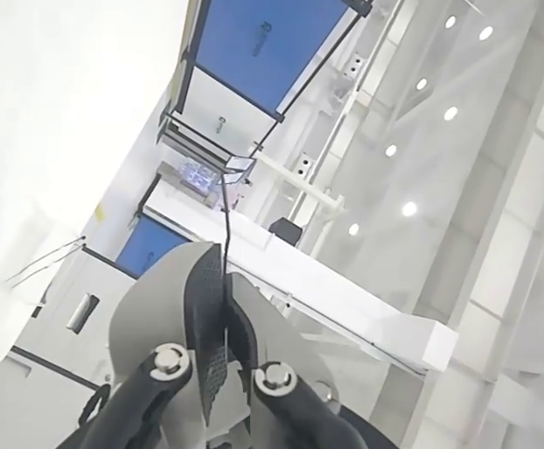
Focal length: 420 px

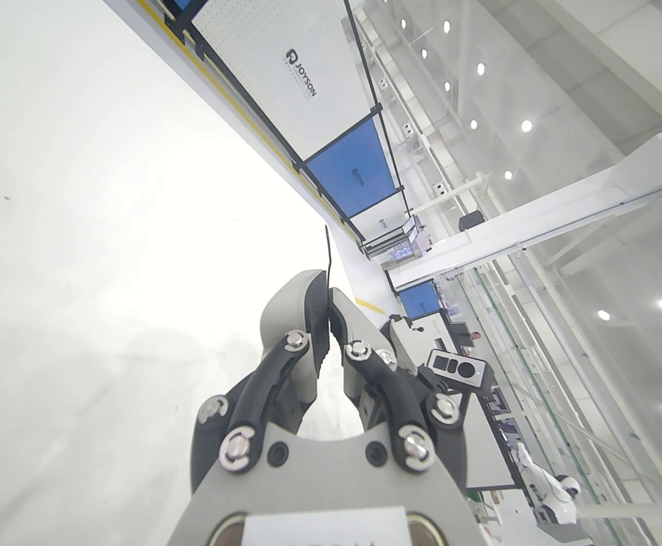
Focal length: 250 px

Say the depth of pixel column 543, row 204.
Around 10.8 ft.
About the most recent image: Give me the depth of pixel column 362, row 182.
Around 10.0 ft.
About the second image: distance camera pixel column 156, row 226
Around 0.7 ft.
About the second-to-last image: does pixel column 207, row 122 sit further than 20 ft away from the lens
Nope.
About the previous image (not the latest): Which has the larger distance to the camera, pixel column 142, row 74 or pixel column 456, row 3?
Pixel column 456, row 3.
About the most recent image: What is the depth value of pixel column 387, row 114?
Around 17.9 ft.
